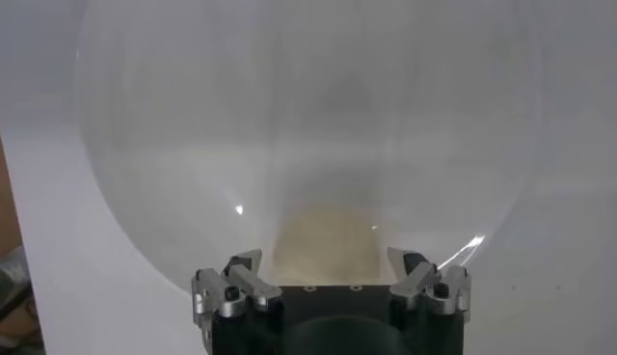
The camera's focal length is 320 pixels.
Let me know whether the surface at x=63, y=220 is farther from the camera than 10 centimetres. -> Yes.
Along the viewing direction, how far away is the bun @ x=323, y=241? No need to be exact. Write numbers in words. -> Twenty-four centimetres.
How far from the bun @ x=323, y=241 is the surface at x=63, y=220? No need to be exact. Write numbers in words. -> Twenty centimetres.
Which is farther from the spot the photo was taken from, the surface at x=588, y=217 or the surface at x=173, y=135? -> The surface at x=588, y=217.
What's the range from the camera to the surface at x=220, y=195? No need to be exact. Write numbers in words. -> Twenty-four centimetres.
